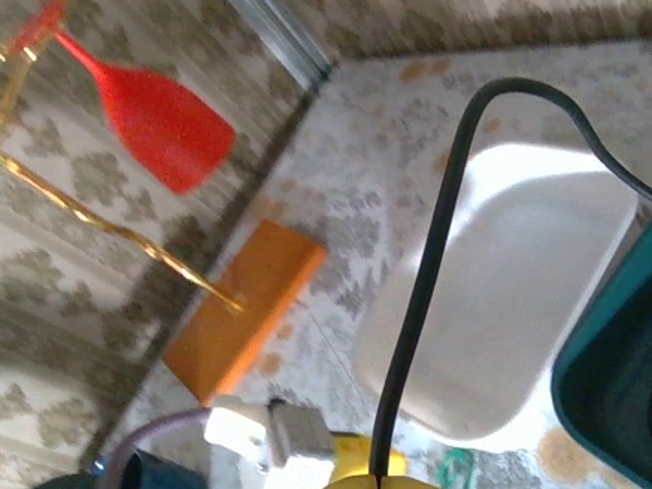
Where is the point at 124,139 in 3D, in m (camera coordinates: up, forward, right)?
(0.088, 0.511, -0.169)

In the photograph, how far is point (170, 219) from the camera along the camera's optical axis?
805mm

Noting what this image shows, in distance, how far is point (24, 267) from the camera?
2.269ft

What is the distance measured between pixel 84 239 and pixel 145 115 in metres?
0.292

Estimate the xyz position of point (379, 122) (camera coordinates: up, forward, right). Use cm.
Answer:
(14.8, 72.1, 6.6)

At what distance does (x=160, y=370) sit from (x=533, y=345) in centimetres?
46.3

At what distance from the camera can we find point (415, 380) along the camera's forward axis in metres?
0.490

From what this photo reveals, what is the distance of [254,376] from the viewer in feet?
2.018

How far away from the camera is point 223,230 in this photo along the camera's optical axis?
33.86 inches

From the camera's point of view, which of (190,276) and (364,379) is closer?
(364,379)

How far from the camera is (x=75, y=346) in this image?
74.2cm

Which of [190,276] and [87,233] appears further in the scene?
[87,233]

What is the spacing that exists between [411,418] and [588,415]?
13.2 cm

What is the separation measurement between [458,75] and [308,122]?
0.746 feet

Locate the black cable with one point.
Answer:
(417, 301)

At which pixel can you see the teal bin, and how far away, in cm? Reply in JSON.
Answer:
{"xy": [564, 364], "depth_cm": 35.7}

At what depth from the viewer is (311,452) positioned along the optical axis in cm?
27.0

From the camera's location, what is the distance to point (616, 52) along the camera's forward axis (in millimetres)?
555
